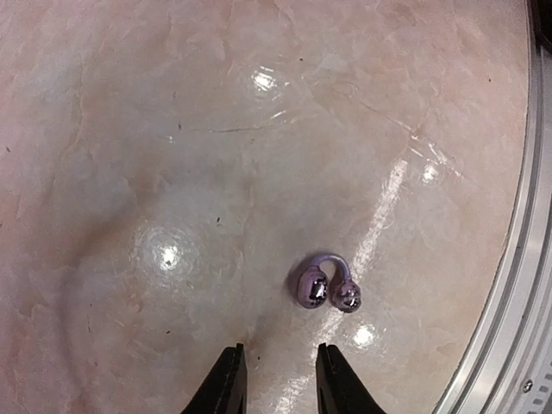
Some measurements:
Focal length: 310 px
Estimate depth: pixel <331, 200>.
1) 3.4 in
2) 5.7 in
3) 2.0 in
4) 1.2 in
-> 2)
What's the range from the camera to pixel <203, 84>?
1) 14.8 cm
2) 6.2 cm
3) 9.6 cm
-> 1)
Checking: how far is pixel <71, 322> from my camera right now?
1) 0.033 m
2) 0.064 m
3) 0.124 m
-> 3)
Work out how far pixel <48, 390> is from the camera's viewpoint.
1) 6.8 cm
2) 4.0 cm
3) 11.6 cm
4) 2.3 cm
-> 3)
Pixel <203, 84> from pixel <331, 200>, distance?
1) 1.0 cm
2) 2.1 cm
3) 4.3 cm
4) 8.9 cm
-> 4)
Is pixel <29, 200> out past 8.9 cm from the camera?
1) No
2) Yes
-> 2)
